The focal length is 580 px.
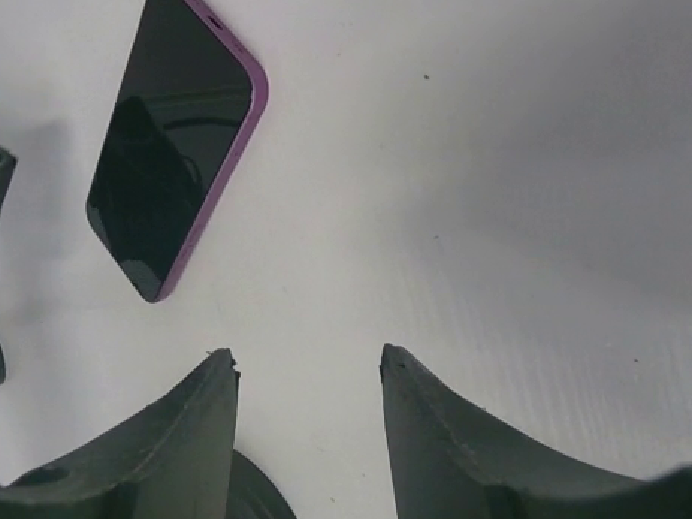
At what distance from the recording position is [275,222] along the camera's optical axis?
0.24m

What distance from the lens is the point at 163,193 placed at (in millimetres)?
269

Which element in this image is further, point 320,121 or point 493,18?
point 320,121

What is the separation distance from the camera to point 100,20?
280mm

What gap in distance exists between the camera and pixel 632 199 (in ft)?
0.51

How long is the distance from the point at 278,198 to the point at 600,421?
0.460ft

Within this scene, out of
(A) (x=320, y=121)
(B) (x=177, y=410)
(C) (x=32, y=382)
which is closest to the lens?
(B) (x=177, y=410)

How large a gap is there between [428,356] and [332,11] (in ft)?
0.40

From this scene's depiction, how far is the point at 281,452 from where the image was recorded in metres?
0.28

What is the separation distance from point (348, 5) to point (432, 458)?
0.501 feet

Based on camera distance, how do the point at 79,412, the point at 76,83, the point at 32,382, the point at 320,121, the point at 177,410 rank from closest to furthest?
the point at 177,410
the point at 320,121
the point at 76,83
the point at 79,412
the point at 32,382

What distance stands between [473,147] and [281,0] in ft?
0.29

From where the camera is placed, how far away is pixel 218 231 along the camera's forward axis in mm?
267

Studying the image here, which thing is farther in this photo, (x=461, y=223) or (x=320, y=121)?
(x=320, y=121)

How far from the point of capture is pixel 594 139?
157 mm

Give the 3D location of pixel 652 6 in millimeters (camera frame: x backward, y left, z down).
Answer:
(-141, -71, -58)

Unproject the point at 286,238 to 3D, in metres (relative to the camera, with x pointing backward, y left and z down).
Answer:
(-0.240, 0.025, -0.008)

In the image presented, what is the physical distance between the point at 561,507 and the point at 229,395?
0.327 ft

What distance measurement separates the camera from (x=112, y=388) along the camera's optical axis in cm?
39.4

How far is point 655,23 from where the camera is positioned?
14.1 centimetres

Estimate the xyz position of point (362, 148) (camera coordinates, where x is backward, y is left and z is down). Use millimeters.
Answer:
(-204, -5, -38)

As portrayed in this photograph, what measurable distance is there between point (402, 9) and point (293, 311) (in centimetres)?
12.6

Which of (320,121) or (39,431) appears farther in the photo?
(39,431)
